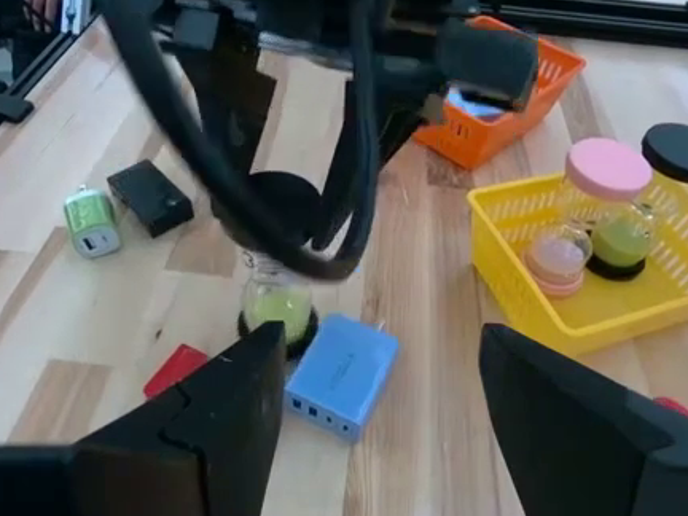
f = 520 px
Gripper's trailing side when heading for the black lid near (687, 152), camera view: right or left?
Left.
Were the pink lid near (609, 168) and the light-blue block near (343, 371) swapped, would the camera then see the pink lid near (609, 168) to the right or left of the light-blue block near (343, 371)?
Left.
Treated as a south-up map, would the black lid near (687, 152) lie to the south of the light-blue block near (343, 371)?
Yes.
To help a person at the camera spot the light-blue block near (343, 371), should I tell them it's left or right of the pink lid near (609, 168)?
Left.
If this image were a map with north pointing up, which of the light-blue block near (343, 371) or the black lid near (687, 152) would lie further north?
The black lid.
